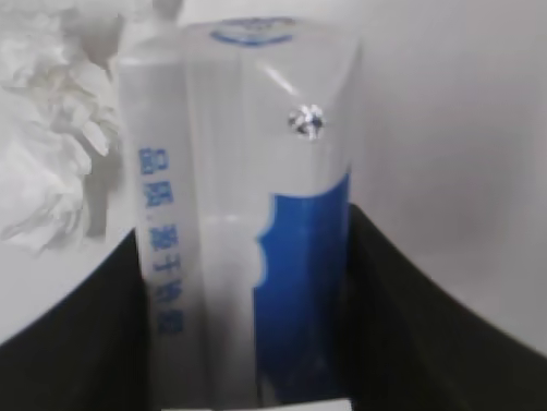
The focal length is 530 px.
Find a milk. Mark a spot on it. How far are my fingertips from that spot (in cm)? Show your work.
Where the fingertips would meet: at (254, 249), depth ≈ 12.1 cm
Milk: at (234, 222), depth ≈ 8.8 cm
Ahead = object depth - fingertip depth = 8.8 - 12.1 = -3.3 cm
Right of the fingertips ≈ -0.3 cm
Down from the fingertips ≈ -1.1 cm
Straight-line distance = sqrt(ahead^2 + right^2 + down^2) = sqrt((-3.3)^2 + (-0.3)^2 + (-1.1)^2) = 3.5 cm
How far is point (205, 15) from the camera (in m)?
0.21
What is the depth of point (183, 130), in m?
0.08
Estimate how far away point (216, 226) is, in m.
0.09
